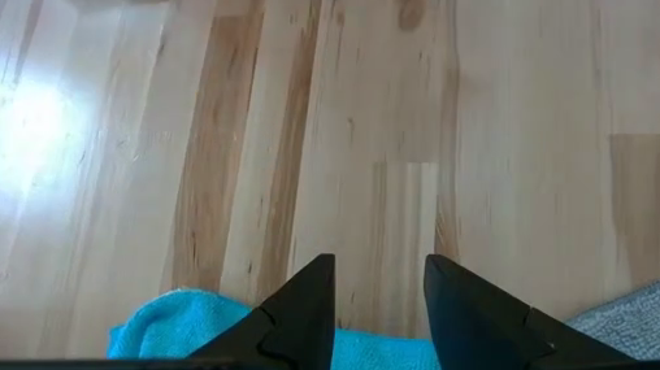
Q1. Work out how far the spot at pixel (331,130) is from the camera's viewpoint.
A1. Roughly 0.276 m from the viewpoint.

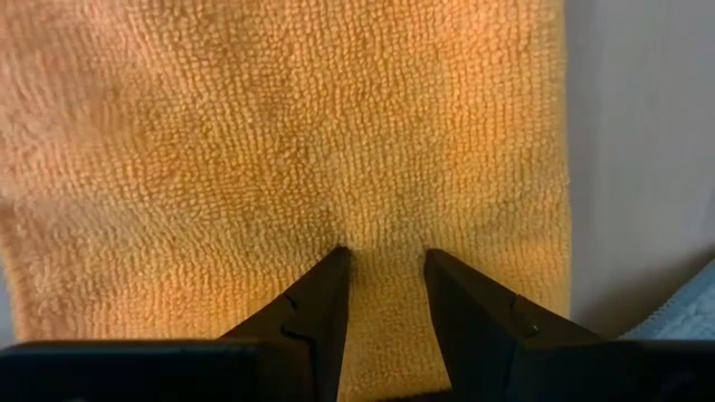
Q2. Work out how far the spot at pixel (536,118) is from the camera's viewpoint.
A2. Roughly 0.096 m from the viewpoint.

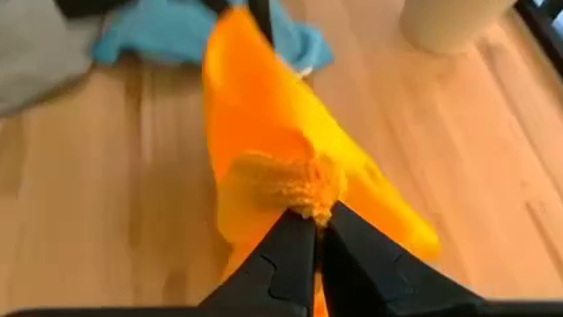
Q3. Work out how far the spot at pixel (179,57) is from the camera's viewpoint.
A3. Roughly 0.404 m from the viewpoint.

